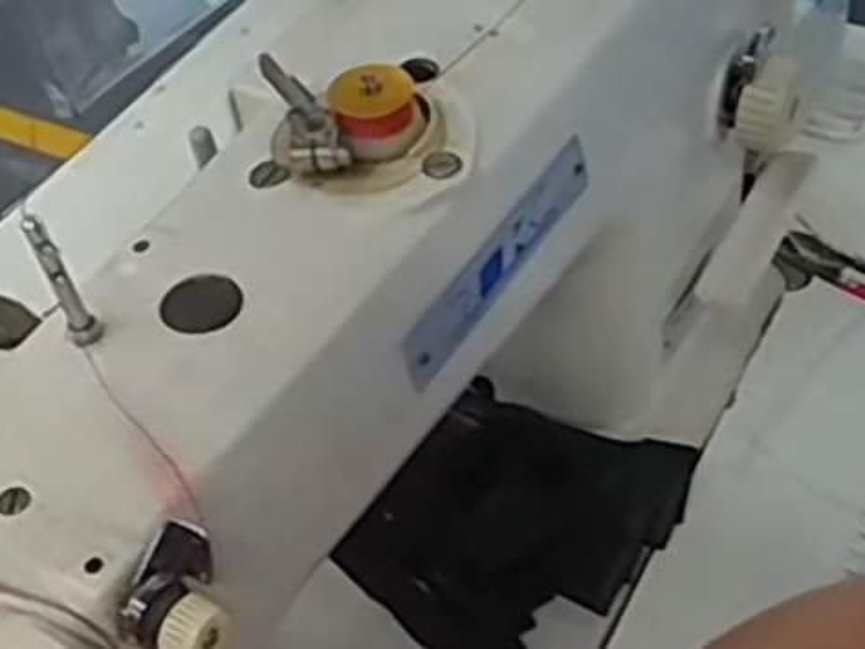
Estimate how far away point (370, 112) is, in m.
0.34
